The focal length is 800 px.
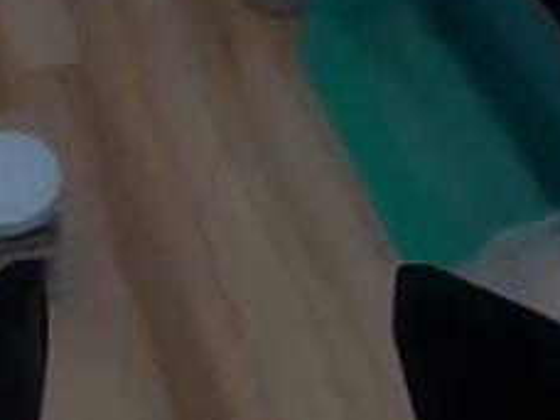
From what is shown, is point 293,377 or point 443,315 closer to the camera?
point 443,315

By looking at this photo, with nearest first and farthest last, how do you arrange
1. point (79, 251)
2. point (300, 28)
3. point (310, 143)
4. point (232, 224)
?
1. point (79, 251)
2. point (232, 224)
3. point (310, 143)
4. point (300, 28)

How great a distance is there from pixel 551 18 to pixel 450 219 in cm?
159.4

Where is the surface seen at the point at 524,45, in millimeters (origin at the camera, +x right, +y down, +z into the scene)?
(148, -102, 513)

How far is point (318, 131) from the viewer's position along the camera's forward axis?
510 mm

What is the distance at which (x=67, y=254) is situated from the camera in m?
0.43

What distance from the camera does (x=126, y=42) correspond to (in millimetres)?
504

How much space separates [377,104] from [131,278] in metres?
0.17

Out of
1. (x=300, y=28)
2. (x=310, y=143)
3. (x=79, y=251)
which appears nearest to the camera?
(x=79, y=251)

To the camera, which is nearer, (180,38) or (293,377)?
(293,377)

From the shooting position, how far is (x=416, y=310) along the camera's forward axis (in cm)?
10.4

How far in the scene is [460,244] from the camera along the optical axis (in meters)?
0.44

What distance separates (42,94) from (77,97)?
0.02m

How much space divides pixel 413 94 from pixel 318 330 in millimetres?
183

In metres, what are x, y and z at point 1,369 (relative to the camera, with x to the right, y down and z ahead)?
(-0.029, 0.017, 0.081)

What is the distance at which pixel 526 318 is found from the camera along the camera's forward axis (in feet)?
0.30

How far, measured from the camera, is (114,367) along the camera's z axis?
40.7 centimetres

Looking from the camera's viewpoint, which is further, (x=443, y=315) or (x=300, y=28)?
(x=300, y=28)

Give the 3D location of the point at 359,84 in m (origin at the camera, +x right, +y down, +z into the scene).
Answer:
(0.045, -0.073, 0.471)

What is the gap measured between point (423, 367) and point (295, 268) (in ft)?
1.17

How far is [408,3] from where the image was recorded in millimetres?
557

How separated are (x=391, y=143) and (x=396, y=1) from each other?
0.14 meters

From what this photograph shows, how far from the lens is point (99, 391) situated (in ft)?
1.31
